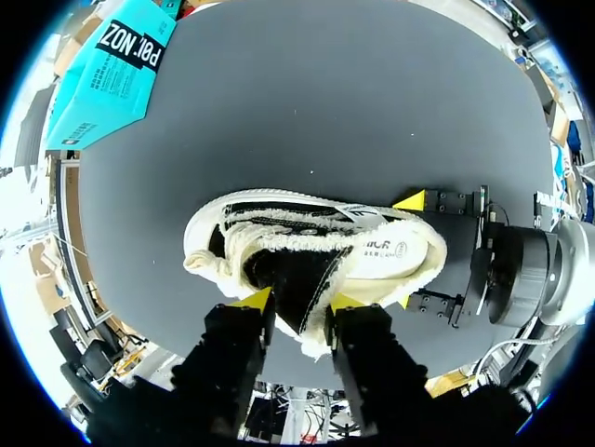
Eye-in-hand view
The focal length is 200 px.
Prompt: If I'm looking through this camera, how far away is the point at x=220, y=175? Write numbers in words.
Response: two hundred eight millimetres

Prompt: Of the point at x=140, y=216 and the point at x=384, y=277, which one is farther from the camera?
Response: the point at x=140, y=216

Prompt: Taking the point at x=401, y=270 as the reference, how far behind it is the point at x=191, y=172 in depth? Write numbers in words.
Response: forty millimetres

Prompt: How far from the camera would you say the point at x=382, y=128 is? Write numbers in words.
Response: one hundred eighty millimetres

Prompt: How far is the point at x=140, y=216 to the point at x=191, y=172? Write numbers in words.
Response: one hundred thirty millimetres

Prompt: What's the camera's distance to the point at x=332, y=89? Write numbers in words.
Response: one hundred seventy-nine millimetres

